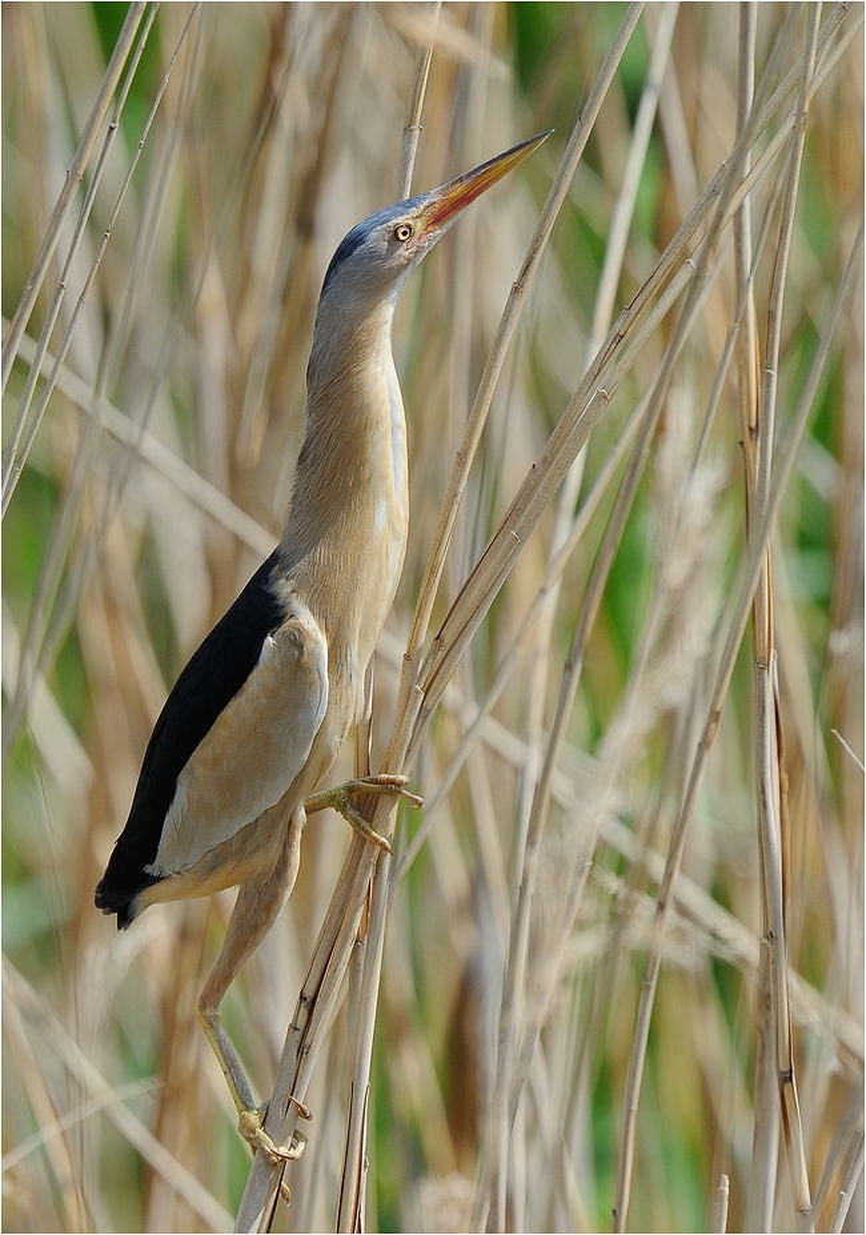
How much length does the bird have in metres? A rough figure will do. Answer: 0.33 m
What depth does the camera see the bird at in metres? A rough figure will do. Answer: 0.58 m
